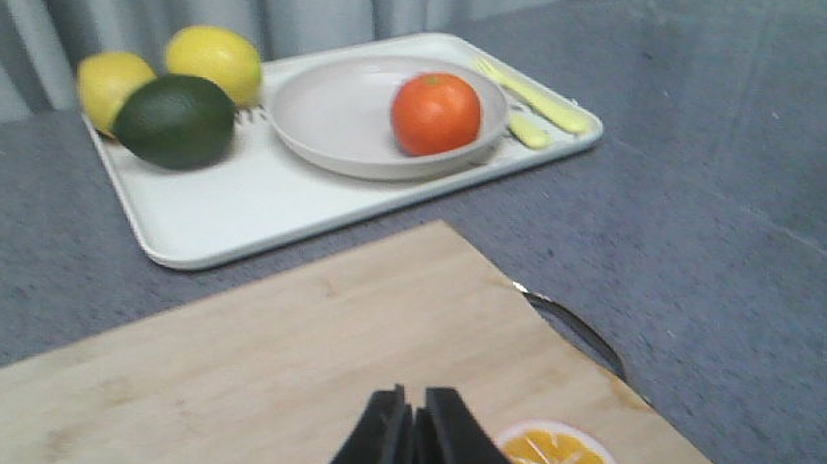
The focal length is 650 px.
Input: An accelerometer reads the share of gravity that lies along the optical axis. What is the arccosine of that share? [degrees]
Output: 55
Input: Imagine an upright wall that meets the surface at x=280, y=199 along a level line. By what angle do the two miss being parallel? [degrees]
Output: 90
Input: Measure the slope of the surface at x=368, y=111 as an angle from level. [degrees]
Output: 0
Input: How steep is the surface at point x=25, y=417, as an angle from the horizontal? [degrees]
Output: 1
